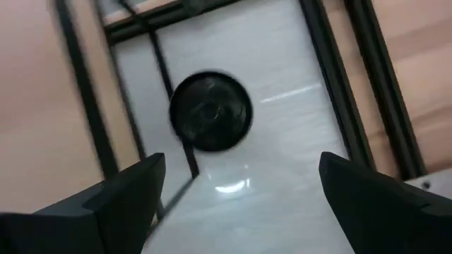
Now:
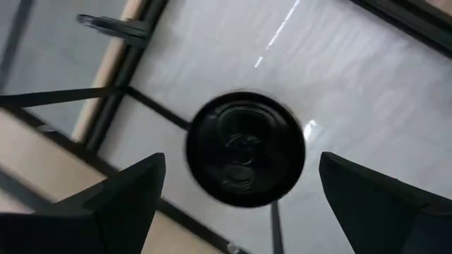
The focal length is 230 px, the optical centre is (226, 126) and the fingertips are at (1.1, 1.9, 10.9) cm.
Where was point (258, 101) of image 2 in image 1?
[242, 98]
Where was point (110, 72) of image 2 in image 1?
[150, 9]
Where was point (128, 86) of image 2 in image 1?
[154, 30]
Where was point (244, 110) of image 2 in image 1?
[228, 89]
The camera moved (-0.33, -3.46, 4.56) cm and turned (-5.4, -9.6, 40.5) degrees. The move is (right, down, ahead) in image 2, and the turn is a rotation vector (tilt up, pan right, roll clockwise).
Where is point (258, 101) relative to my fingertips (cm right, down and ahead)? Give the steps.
In image 1: (242, 98)
Lens distortion: small
Without the rotation = (242, 98) rotated by (5.4, 9.6, -40.5) degrees = (248, 60)
Disparity in y = 60 - 101 = -41 px
Pixels from centre = 60 - 126 = -66 px
Depth = (focal length · move down - pixels from centre · move ahead) / disparity = (230 · (-3.46) - (-66) · 4.56) / (-41) = (-795.8 - (-300.96)) / (-41) = -494.84 / (-41) = 12.1 cm
Right of the camera = (x - centre x) · depth / focal length = (258 - 226) · 12.1 / 230 = 1.7 cm
Down from the camera = (y - centre y) · depth / focal length = (101 - 126) · 12.1 / 230 = -1.3 cm
Offset = (right, down, depth) - fingertips = (1.7, -1.3, 12.1) - (1.1, 1.9, 10.9) = (0.6, -3.2, 1.2) cm
Between the fingers? no
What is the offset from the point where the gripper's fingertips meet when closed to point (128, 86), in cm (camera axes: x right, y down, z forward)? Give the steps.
In image 1: (154, 30)
Lens distortion: small
Without the rotation = (154, 30) rotated by (5.4, 9.6, -40.5) degrees = (140, 68)
Disparity in y = 68 - 86 = -18 px
Pixels from centre = 68 - 126 = -58 px
Depth = (focal length · move down - pixels from centre · move ahead) / disparity = (230 · (-3.46) - (-58) · 4.56) / (-18) = (-795.8 - (-264.48)) / (-18) = -531.32 / (-18) = 29.5 cm
Right of the camera = (x - centre x) · depth / focal length = (128 - 226) · 29.5 / 230 = -12.6 cm
Down from the camera = (y - centre y) · depth / focal length = (86 - 126) · 29.5 / 230 = -5.1 cm
Offset = (right, down, depth) - fingertips = (-12.6, -5.1, 29.5) - (1.1, 1.9, 10.9) = (-13.7, -7.0, 18.6) cm
Between the fingers? no
